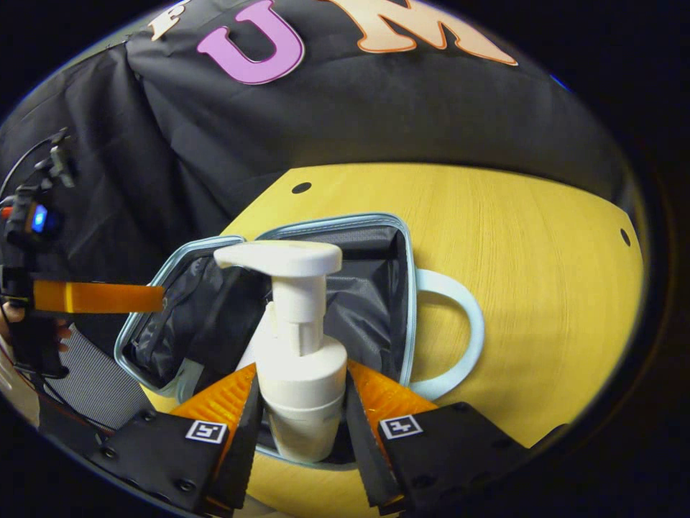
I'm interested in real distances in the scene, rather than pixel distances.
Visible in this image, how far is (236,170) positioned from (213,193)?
0.232m

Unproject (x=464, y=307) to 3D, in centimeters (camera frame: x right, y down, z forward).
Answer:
(14.0, 5.9, 22.9)

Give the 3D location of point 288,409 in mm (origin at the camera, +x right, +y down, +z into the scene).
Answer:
(-22, 78, 80)

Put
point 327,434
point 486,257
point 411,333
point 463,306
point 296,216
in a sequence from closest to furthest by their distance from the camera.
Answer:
point 327,434
point 411,333
point 463,306
point 486,257
point 296,216

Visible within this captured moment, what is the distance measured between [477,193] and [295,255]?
470 millimetres

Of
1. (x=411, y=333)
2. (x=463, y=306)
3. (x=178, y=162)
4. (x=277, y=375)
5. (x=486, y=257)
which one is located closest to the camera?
(x=277, y=375)

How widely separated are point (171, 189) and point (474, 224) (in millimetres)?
994

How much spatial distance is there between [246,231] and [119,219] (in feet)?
1.837

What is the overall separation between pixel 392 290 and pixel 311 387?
0.728ft

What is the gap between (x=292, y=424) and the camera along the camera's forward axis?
0.283 ft

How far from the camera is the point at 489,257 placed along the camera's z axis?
300 mm

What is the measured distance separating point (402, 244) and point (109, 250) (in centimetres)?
91.1

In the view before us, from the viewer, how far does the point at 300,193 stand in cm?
55.6

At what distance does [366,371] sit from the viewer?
11.6 cm

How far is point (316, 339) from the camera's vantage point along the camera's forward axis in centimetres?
8.7

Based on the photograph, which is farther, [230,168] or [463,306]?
[230,168]

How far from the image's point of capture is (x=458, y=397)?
182mm

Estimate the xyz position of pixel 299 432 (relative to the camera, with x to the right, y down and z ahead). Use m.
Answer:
(-0.019, 0.109, 0.089)

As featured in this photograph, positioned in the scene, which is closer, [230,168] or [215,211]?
[230,168]

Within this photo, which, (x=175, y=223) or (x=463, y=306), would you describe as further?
(x=175, y=223)

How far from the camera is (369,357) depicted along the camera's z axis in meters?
0.237

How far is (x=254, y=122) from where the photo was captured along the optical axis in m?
0.501

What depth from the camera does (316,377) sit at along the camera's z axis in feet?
0.258
